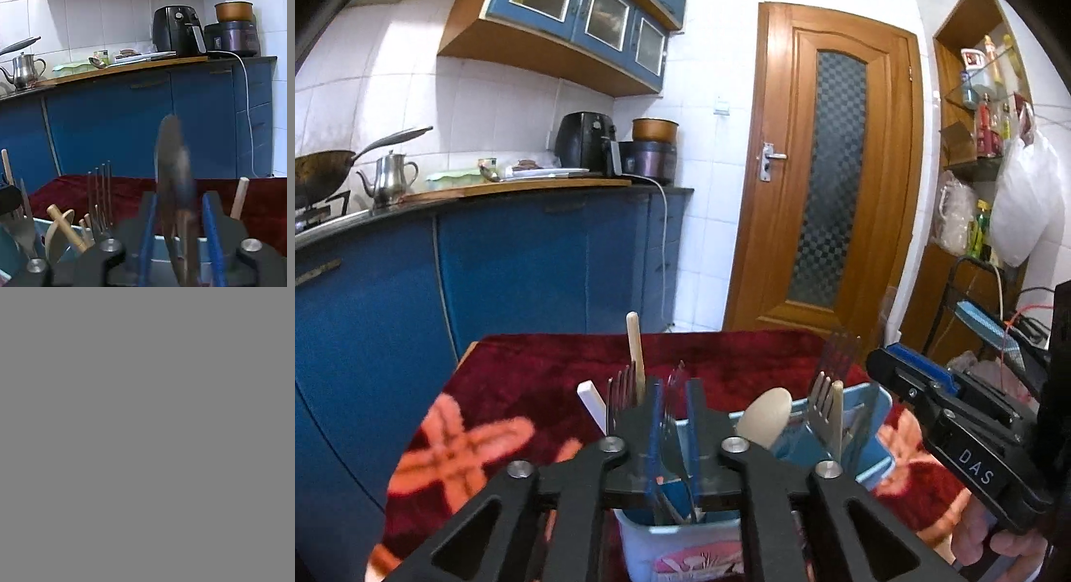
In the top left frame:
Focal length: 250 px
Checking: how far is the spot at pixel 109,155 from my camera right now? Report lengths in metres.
0.828 metres

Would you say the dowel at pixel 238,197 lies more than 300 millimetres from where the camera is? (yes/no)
no

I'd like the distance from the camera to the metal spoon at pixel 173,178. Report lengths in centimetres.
12.3 centimetres

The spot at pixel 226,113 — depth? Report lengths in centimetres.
111.7 centimetres

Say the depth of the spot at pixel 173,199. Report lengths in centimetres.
12.0 centimetres

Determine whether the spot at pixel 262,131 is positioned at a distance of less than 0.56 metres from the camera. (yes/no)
no

